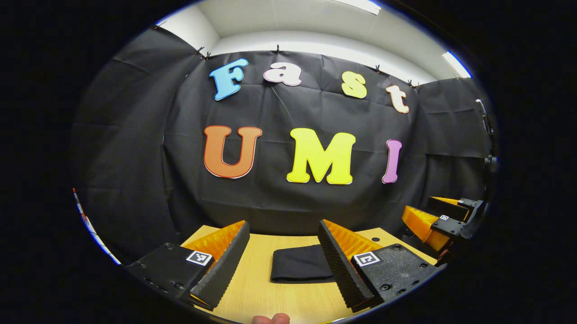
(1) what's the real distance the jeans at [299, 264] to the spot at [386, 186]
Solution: 648 millimetres
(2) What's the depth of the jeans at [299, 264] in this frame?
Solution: 412 millimetres
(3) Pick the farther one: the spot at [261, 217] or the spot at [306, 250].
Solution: the spot at [261, 217]
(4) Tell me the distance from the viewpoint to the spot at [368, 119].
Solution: 697 millimetres
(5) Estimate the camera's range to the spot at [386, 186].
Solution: 680 millimetres
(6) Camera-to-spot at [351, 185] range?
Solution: 680 millimetres
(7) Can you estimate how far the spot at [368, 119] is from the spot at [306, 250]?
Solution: 824 millimetres
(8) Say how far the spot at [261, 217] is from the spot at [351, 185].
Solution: 488 millimetres
